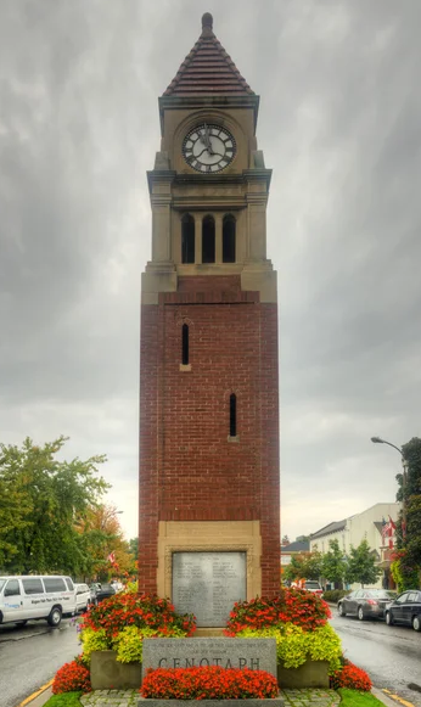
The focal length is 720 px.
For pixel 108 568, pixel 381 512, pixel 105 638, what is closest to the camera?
pixel 105 638

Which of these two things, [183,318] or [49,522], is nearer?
[183,318]

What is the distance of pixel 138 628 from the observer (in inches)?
546

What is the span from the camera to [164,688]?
11.7 metres

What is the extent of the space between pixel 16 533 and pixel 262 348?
23933mm

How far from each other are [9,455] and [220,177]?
22.6 m

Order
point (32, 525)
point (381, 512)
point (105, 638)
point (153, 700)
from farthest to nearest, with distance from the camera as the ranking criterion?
point (381, 512), point (32, 525), point (105, 638), point (153, 700)

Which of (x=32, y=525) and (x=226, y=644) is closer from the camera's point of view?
(x=226, y=644)

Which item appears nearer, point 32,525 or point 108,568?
point 32,525

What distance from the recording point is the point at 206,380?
17.0 m

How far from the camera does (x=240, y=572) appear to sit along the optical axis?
623 inches

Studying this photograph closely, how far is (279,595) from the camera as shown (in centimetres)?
1557

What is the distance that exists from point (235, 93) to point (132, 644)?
1404cm

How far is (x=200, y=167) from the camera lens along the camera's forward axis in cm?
1911

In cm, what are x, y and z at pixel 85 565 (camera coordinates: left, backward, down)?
(715, -4153, 1214)

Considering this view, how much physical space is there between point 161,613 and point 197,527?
2.17m

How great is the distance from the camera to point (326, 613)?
14111mm

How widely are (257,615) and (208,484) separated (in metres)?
3.23

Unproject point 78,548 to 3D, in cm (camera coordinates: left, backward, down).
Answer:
(750, -4118, 1107)

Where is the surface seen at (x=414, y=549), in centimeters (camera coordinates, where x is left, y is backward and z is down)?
(-1036, -3680, 995)

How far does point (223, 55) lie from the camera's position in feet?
68.2

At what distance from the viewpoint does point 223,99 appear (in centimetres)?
1943

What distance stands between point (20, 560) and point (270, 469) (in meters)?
25.1
